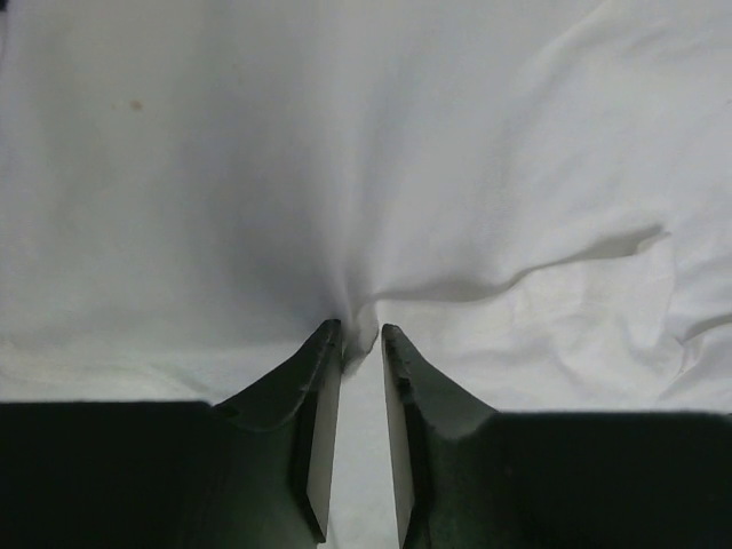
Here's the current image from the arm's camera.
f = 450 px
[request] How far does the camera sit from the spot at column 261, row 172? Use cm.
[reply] 13.3 cm
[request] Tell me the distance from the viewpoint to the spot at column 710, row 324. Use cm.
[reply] 24.6 cm
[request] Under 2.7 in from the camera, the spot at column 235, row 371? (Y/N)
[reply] N
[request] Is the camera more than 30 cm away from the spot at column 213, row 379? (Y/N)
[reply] N
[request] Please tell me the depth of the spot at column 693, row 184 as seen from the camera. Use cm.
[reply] 19.2 cm
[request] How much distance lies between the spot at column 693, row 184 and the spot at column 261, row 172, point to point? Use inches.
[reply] 7.2 in
